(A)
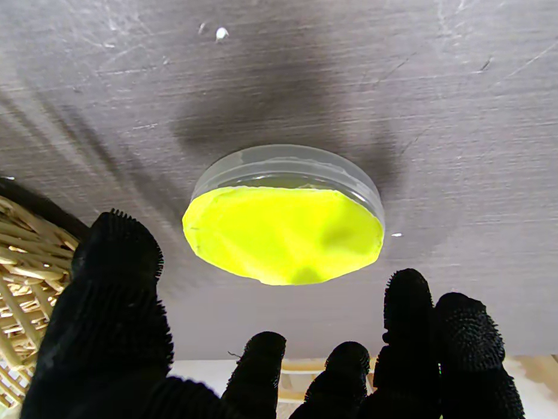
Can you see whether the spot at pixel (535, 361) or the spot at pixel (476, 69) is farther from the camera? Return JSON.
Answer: {"estimate": "spot at pixel (535, 361)"}
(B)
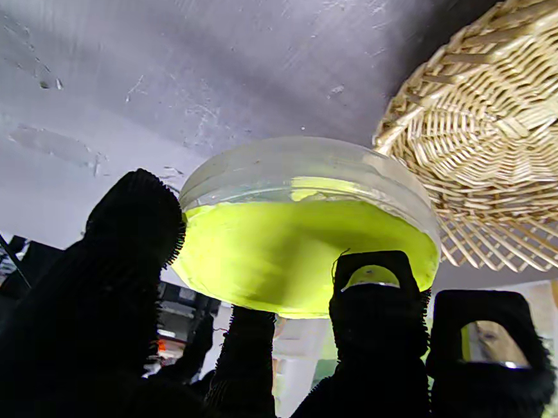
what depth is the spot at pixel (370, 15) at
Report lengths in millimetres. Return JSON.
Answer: {"estimate_mm": 203}
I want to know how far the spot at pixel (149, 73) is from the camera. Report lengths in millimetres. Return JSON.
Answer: {"estimate_mm": 293}
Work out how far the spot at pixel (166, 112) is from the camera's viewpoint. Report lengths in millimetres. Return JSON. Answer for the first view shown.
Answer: {"estimate_mm": 115}
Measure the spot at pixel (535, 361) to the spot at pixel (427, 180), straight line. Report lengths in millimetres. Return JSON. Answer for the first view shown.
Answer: {"estimate_mm": 523}
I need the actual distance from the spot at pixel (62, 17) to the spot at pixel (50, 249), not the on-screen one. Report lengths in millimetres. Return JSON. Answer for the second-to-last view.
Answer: {"estimate_mm": 107}
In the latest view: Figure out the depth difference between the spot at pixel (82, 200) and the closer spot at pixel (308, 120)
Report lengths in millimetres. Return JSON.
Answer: {"estimate_mm": 278}
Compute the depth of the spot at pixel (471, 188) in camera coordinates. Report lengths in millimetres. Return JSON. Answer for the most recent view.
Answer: {"estimate_mm": 282}
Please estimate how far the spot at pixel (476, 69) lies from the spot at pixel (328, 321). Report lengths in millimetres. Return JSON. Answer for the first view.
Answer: {"estimate_mm": 243}
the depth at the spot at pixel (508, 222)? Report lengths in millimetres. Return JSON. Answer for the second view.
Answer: {"estimate_mm": 275}
